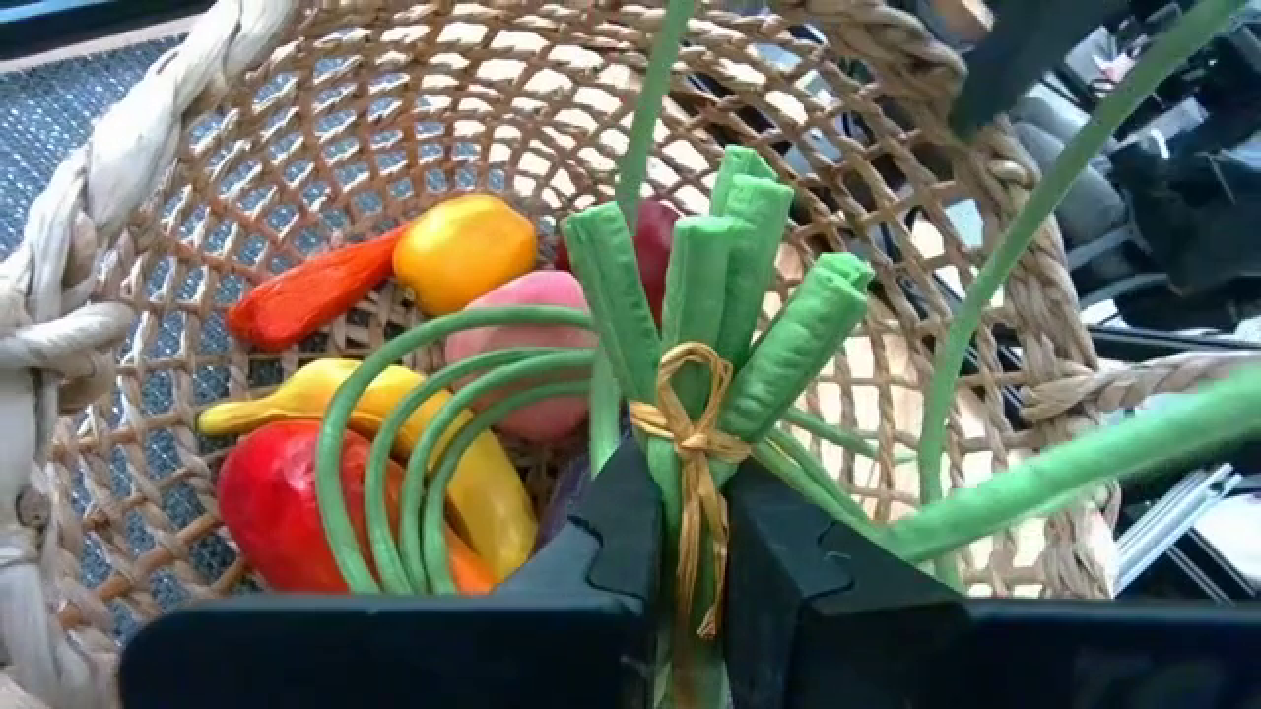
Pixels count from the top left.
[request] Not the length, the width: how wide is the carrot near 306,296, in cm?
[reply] 2.6 cm.
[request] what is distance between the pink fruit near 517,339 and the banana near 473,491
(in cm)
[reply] 5.9 cm.
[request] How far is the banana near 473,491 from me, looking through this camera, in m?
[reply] 0.235 m.
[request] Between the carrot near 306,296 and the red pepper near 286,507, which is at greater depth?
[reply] The carrot.
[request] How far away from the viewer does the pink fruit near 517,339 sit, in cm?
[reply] 24.8 cm.
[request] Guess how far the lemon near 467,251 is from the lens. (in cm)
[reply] 29.2 cm.
